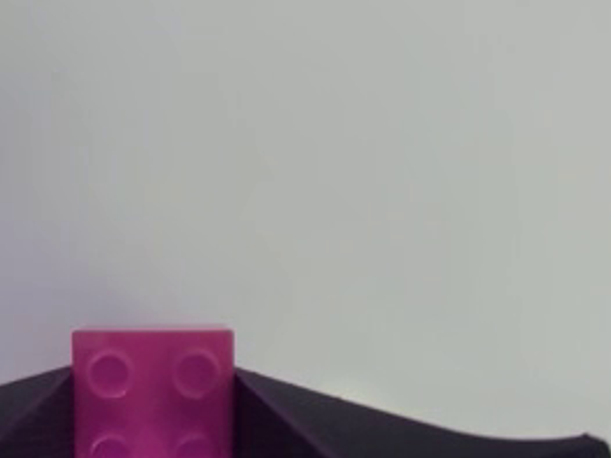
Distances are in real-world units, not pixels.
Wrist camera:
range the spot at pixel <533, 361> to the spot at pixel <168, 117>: 175 mm
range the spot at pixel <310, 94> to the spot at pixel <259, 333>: 90 mm
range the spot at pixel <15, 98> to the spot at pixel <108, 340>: 116 mm
